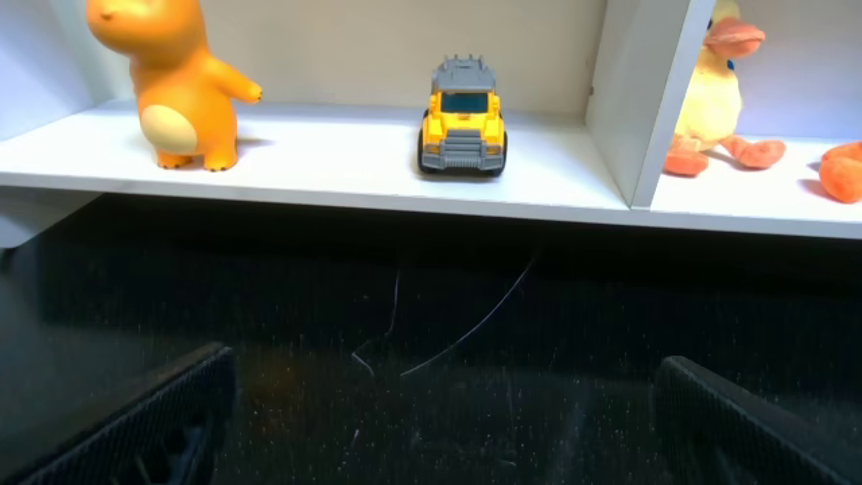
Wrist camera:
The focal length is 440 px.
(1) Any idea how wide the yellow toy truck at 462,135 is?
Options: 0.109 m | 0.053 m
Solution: 0.053 m
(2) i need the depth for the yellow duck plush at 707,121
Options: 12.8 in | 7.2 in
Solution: 12.8 in
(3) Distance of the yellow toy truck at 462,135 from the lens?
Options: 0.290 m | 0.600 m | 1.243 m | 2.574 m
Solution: 0.290 m
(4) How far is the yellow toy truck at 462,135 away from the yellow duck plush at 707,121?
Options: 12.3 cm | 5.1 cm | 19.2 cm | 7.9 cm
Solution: 19.2 cm
